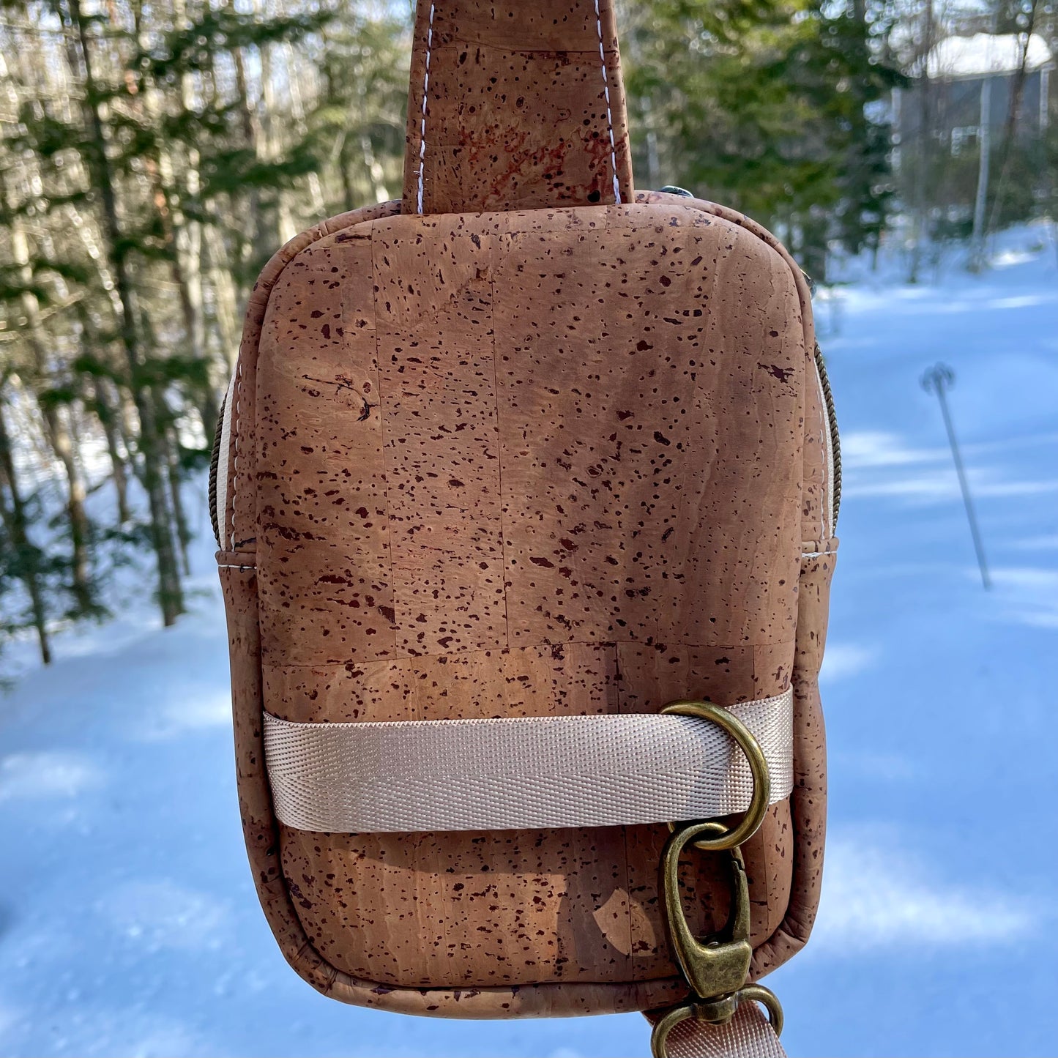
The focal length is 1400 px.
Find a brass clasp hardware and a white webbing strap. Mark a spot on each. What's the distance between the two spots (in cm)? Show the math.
Brass clasp hardware: pixel (716, 949), depth ≈ 33.2 cm
White webbing strap: pixel (518, 772), depth ≈ 33.0 cm
Gap in the image plane ≈ 6.3 cm
Depth gap = 33.2 - 33.0 = 0.2 cm
Straight-line distance = √(gap in the image plane² + depth gap²) = √(6.3² + 0.2²) = 6.3 cm
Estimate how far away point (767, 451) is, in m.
0.33
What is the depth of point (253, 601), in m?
0.35
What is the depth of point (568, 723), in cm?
33.1
